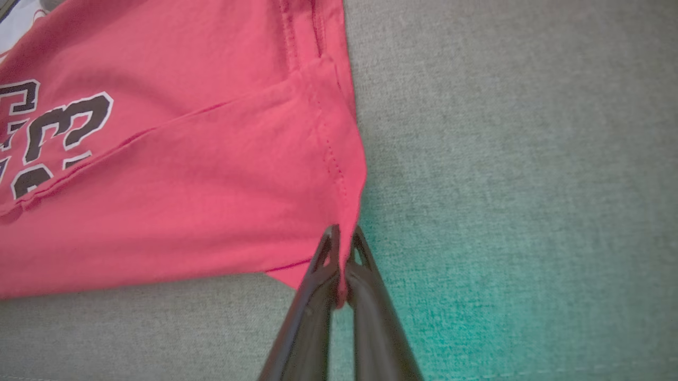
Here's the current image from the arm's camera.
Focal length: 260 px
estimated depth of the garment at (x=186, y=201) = 121 mm
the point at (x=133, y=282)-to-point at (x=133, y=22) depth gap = 40 mm
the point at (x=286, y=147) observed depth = 110 mm
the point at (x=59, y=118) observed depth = 159 mm
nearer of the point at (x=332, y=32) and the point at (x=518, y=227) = The point at (x=518, y=227)
